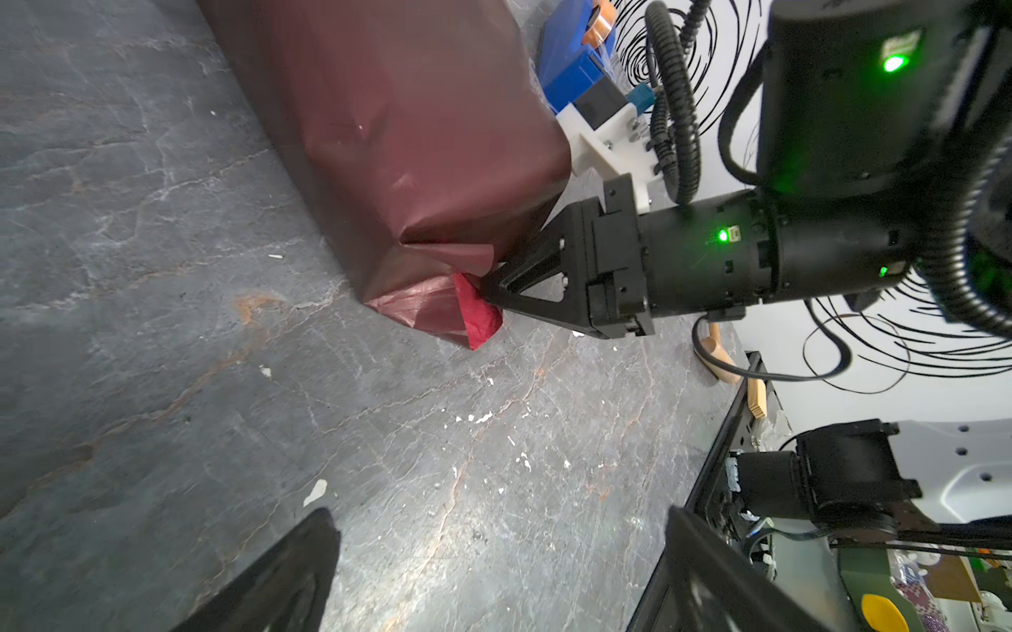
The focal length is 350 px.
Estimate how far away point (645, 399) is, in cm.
34.9
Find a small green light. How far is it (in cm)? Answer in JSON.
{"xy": [897, 60], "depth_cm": 10.4}
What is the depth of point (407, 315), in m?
0.201
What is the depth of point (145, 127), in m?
0.153
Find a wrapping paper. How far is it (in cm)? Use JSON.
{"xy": [416, 135], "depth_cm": 15.6}
